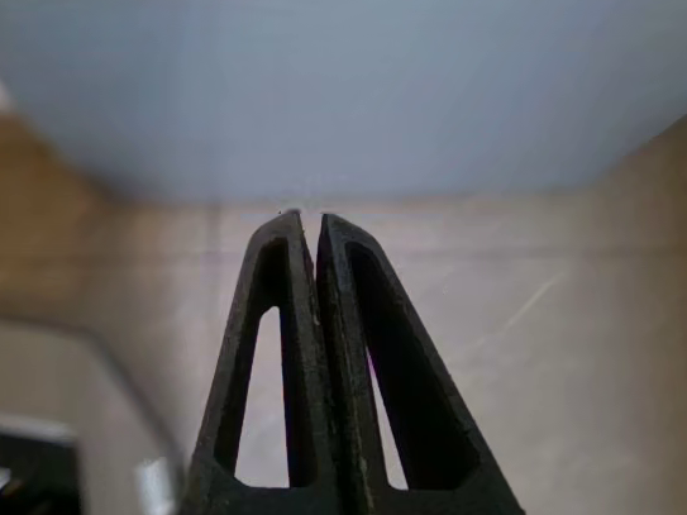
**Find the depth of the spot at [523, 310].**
1074mm

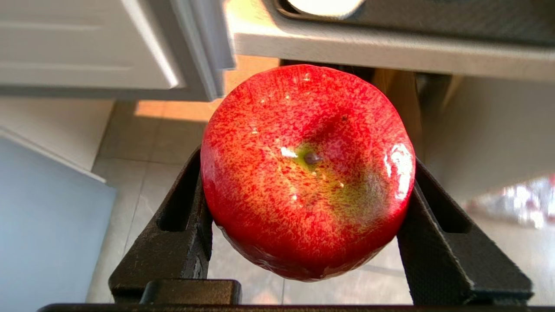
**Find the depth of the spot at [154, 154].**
1206mm

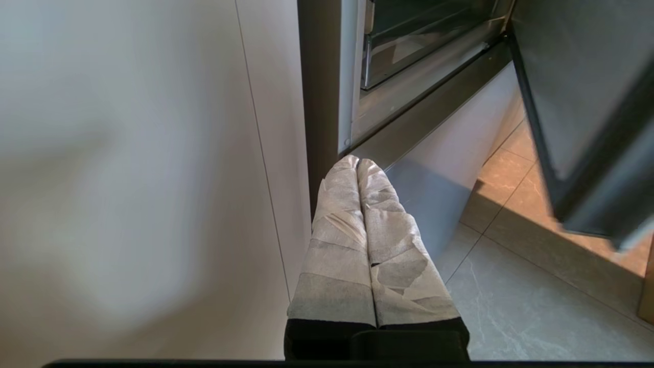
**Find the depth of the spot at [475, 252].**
1275mm

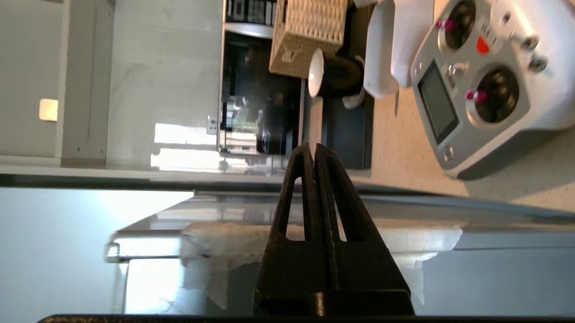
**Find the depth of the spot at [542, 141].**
252mm

